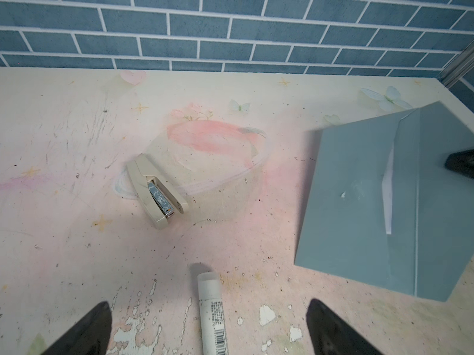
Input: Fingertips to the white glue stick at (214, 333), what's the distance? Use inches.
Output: about 5.2 inches
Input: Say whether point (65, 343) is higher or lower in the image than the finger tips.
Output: lower
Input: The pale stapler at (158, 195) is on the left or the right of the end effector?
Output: left
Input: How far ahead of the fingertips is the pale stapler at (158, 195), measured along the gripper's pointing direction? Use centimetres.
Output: about 17.6 centimetres
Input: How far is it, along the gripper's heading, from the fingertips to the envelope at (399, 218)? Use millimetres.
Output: about 136 millimetres
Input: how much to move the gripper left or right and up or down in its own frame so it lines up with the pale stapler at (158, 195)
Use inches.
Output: left: 2.4 inches, then down: 1.3 inches
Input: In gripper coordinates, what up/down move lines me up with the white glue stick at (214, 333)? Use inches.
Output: down: 4.6 inches
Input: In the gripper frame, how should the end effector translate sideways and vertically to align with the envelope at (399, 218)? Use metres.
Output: right: 0.233 metres, then down: 0.043 metres
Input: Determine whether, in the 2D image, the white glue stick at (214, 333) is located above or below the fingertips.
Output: below
